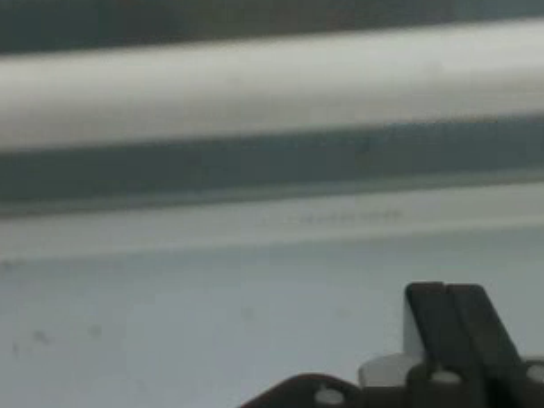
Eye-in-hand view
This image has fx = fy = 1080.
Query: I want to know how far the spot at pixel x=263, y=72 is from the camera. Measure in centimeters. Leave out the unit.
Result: 24.5
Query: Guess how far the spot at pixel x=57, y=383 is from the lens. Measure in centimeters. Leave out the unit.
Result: 50.2
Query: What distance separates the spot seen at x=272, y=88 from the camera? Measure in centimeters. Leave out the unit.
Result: 24.5
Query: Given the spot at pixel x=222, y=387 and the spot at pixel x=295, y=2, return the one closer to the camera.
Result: spot at pixel x=295, y=2
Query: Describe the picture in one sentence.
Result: A blurry close-up shows pale and dark grey horizontal bands above a smooth light grey surface, with part of a dark gripper at the bottom right.
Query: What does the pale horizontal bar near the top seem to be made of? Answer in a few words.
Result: Metal or plastic, perhaps
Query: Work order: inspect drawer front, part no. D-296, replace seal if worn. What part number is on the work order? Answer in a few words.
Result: D-296
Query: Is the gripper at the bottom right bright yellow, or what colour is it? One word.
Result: Black
